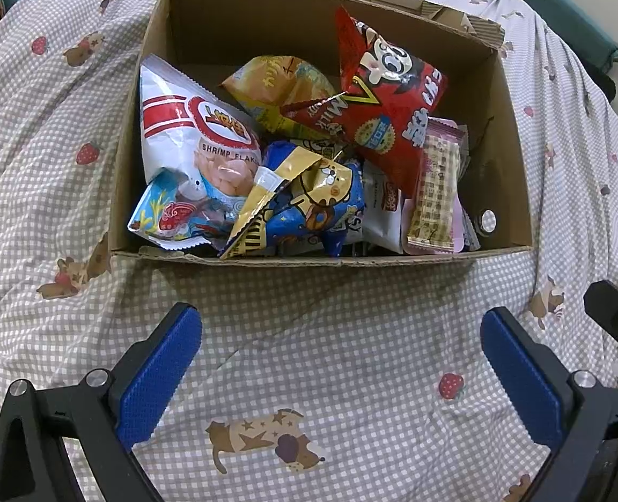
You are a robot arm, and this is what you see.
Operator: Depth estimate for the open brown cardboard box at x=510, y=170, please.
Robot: 22.8 cm
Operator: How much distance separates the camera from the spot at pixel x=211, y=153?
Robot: 17.2 cm
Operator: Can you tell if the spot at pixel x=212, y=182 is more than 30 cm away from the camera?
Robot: No
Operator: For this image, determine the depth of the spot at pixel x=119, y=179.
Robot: 14.7 cm
